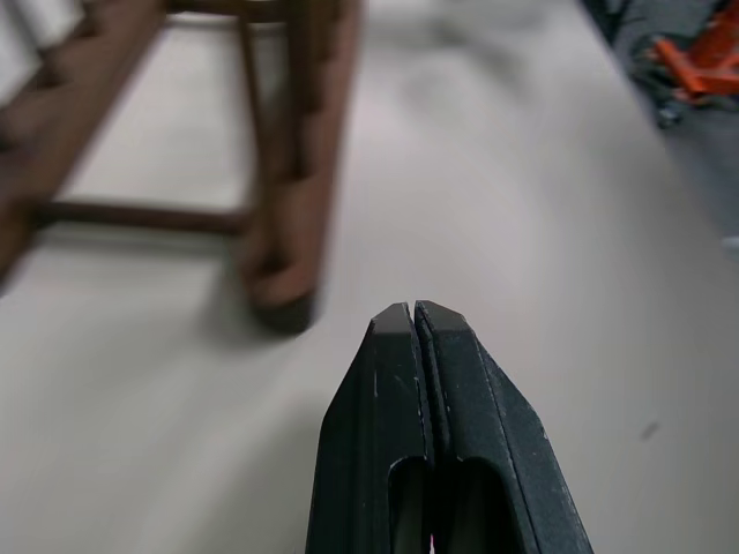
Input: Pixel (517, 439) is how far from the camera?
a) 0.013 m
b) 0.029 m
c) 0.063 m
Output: c) 0.063 m
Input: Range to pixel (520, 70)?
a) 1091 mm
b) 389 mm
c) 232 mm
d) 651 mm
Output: c) 232 mm
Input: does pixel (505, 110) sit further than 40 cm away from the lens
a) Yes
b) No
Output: b) No
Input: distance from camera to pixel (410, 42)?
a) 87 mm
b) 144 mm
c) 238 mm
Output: c) 238 mm
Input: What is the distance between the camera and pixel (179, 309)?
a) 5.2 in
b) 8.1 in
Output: a) 5.2 in
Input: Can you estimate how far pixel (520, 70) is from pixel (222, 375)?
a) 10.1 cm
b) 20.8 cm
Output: b) 20.8 cm
